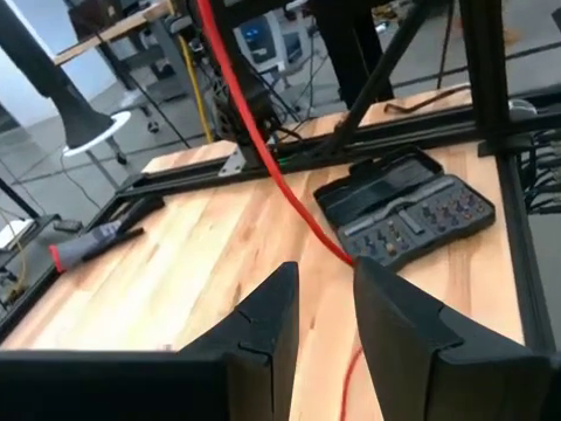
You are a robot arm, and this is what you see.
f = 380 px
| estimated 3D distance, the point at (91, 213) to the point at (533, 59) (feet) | 10 |
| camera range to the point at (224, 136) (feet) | 2 |
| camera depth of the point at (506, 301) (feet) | 1 |
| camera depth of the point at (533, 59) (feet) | 7 |
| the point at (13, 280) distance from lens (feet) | 9 |
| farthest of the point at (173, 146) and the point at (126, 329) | point at (173, 146) |
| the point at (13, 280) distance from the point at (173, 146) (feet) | 5 |
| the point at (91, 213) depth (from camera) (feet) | 10 |
